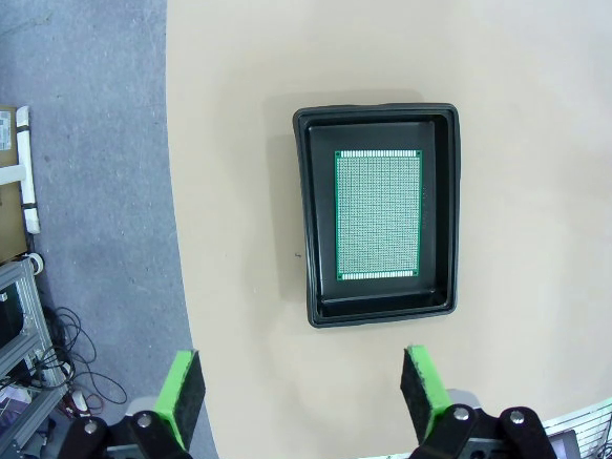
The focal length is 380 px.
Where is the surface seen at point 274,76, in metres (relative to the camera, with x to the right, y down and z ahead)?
(-0.027, -0.133, 0.310)

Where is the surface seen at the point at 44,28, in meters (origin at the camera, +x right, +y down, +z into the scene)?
(-0.987, -0.770, 1.040)

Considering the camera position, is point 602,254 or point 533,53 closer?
point 533,53

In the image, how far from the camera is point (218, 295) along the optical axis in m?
0.36

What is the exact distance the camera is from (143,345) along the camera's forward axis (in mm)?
1346

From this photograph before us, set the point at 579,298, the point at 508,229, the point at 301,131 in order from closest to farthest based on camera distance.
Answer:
the point at 301,131 < the point at 508,229 < the point at 579,298

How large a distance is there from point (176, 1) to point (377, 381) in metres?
0.43

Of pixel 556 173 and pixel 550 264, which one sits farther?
pixel 550 264

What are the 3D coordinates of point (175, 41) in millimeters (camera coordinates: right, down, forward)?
(-117, -171, 299)

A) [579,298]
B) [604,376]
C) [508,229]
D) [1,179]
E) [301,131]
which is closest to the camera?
[301,131]

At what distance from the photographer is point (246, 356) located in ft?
1.22

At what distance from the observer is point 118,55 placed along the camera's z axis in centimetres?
108.9

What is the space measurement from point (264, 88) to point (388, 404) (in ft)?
1.17

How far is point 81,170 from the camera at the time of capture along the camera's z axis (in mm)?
1180

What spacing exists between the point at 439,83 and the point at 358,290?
209 mm

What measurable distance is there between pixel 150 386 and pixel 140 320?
1.030ft

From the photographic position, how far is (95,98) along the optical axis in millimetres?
1121

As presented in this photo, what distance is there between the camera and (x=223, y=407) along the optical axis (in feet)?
1.28

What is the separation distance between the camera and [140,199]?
47.70 inches

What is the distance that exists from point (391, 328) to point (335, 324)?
0.233 feet

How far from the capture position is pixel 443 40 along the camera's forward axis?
30.4cm

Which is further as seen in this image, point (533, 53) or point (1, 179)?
point (1, 179)

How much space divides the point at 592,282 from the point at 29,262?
5.183 feet
